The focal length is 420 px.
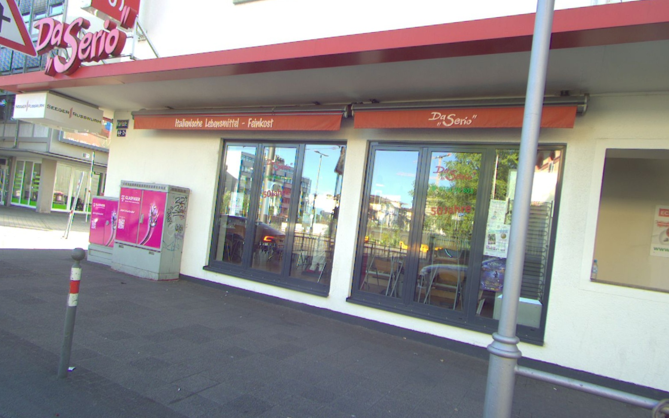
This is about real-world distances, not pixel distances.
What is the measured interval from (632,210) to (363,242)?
4125mm

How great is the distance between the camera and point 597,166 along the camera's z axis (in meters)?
5.07

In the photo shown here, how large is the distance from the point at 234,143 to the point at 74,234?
12.1m

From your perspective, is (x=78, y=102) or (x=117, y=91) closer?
(x=117, y=91)

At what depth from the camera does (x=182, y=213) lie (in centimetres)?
806

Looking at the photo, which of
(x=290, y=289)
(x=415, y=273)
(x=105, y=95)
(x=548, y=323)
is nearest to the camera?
(x=548, y=323)

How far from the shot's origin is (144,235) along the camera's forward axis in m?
7.97

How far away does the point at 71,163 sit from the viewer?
25.1 m

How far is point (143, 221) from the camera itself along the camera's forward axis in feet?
26.2

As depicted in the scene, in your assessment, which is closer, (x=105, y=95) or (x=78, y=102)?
(x=105, y=95)

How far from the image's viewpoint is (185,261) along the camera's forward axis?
810 centimetres

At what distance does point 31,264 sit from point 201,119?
167 inches

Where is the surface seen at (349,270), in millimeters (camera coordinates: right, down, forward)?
(225, 908, 6442)

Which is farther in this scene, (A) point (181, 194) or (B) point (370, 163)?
(A) point (181, 194)

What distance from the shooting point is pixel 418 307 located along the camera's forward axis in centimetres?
592

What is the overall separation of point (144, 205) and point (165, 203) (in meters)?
0.56

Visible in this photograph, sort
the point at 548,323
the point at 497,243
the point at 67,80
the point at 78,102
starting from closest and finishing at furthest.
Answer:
the point at 548,323
the point at 497,243
the point at 67,80
the point at 78,102

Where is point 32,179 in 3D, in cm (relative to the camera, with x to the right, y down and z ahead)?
(-1792, -169, 2490)

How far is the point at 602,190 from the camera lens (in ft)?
16.4

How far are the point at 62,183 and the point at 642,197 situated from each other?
105ft

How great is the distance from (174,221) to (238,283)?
5.69 ft

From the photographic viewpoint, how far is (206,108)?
8.17 meters

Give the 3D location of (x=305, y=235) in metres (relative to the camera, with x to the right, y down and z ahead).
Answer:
(-0.74, 0.65, 10.53)
